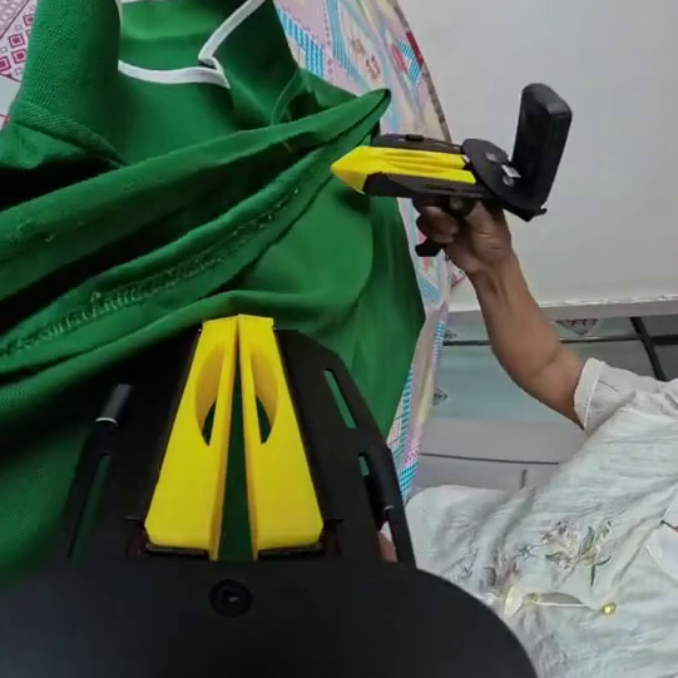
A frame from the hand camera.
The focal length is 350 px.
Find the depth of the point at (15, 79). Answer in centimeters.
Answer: I'd estimate 8.8 cm.
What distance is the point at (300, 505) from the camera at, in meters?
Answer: Looks like 0.070 m.
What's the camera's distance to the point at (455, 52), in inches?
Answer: It's about 37.7 in away.
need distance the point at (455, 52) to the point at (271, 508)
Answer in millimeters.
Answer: They're about 1411 mm apart.
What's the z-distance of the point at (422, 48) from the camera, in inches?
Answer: 38.8 in, roughly.
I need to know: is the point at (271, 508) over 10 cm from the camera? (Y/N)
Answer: N
